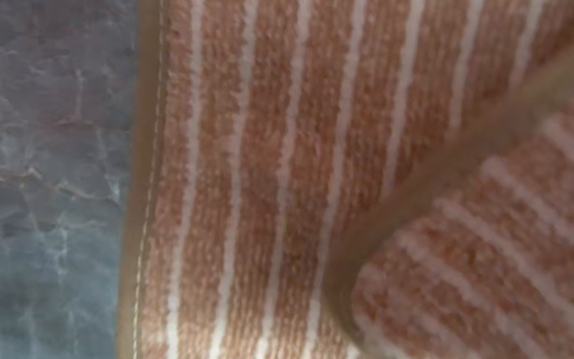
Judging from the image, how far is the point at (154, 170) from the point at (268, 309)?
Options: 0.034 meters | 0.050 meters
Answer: 0.050 meters
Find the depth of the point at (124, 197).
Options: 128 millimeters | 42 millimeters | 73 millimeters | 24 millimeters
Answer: 128 millimeters
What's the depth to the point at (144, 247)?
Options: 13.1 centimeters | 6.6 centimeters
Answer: 13.1 centimeters
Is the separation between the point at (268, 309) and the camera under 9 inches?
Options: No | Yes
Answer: Yes
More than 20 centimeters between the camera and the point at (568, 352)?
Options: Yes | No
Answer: No
